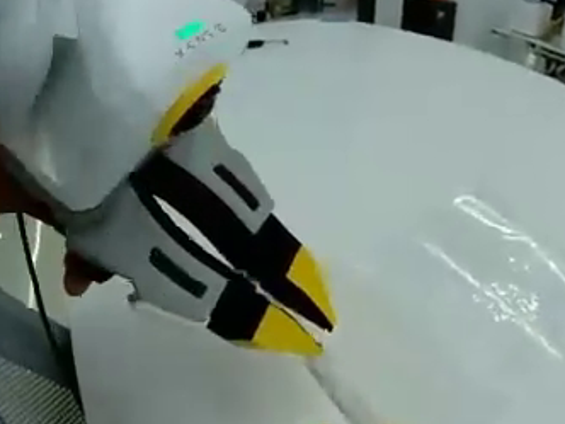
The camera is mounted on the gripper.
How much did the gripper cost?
The photo can't tell us what the gripper cost.

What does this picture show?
A grey, black and yellow two-jawed gripper is held over a large, glossy white surface, with some dark items in the background.

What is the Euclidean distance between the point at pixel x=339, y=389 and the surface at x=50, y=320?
23.3 centimetres

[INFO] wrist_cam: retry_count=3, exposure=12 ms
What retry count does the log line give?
3

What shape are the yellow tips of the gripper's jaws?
Tapered, roughly triangular

